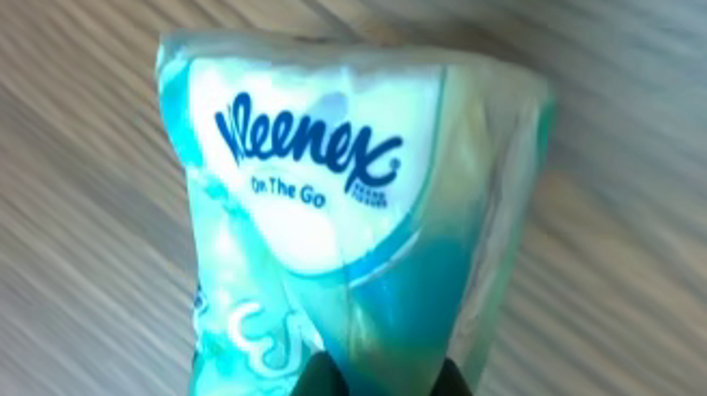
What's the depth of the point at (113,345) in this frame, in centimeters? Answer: about 19.5 centimeters
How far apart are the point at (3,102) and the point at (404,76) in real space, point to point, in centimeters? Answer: about 14.1 centimeters
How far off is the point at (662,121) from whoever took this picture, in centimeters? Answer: about 14.6 centimeters
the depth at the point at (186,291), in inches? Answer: about 7.3 inches
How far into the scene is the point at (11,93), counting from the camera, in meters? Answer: about 0.187 meters
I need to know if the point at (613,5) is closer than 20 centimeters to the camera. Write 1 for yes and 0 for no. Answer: 1
